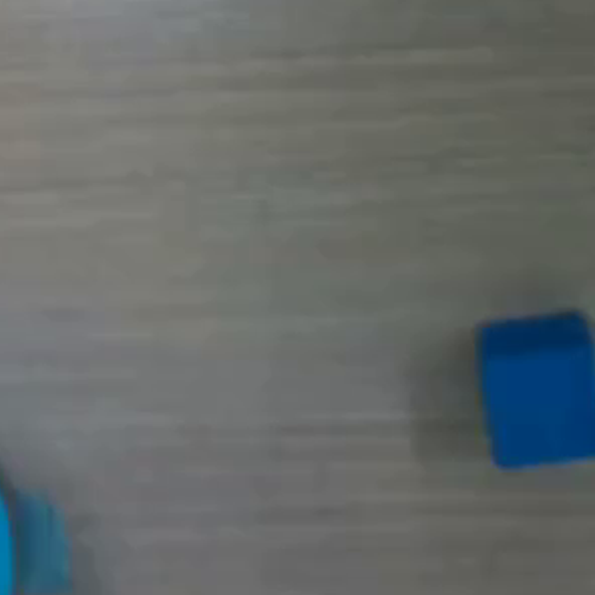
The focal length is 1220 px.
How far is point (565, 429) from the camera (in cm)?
26.4
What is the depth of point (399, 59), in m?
0.277
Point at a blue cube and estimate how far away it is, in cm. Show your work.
Position in the image: (537, 370)
Edges: (531, 318), (552, 463)
Apparent size = sqrt((552 - 531)**2 + (463 - 318)**2) = 147 px
Physical size ~ 3.4 cm
Distance = focal length * physical size / apparent size = 1220 * 3.4 / 147 = 28.2 cm
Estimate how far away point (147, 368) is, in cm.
29.0
